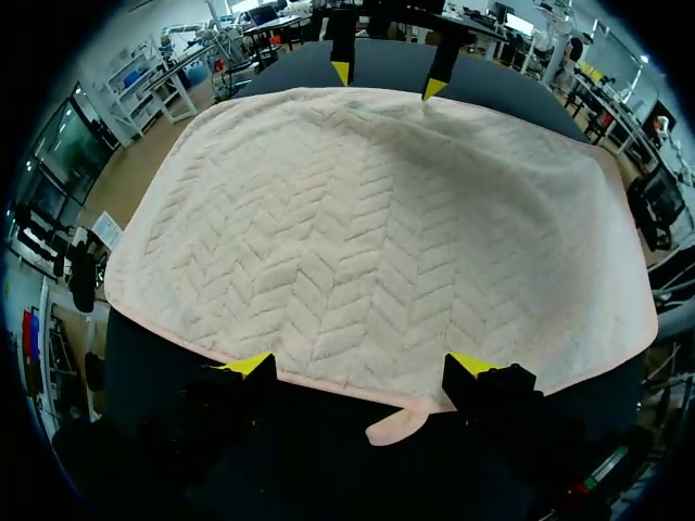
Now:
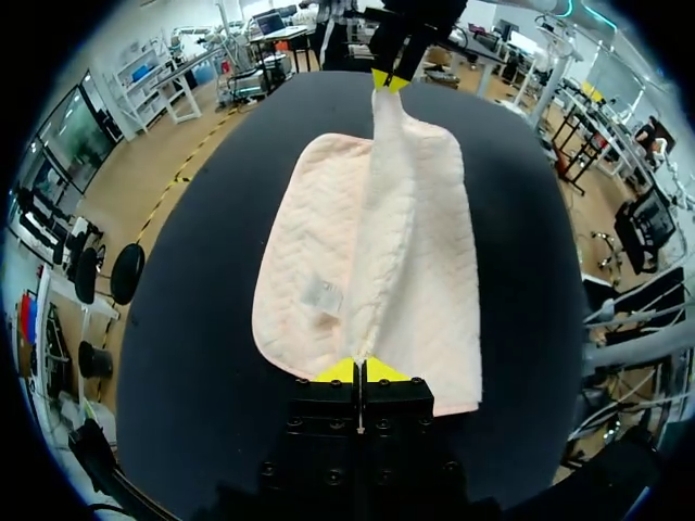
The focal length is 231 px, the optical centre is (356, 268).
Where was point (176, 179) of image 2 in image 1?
hidden
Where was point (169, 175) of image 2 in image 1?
hidden
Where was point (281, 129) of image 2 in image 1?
[293, 83]
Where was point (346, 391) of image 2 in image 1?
on the gripper
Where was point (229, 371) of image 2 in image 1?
hidden
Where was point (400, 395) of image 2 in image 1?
on the gripper
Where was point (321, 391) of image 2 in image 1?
on the gripper
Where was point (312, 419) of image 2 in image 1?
on the gripper
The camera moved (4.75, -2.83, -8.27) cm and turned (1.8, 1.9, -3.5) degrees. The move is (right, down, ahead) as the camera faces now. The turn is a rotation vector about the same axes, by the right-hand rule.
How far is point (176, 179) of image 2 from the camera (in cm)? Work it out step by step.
In image 1: hidden, so can't triangulate
Depth by eye ≈ 128.8 cm
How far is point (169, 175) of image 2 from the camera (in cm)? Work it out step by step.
In image 1: hidden, so can't triangulate
Depth by eye ≈ 131.5 cm
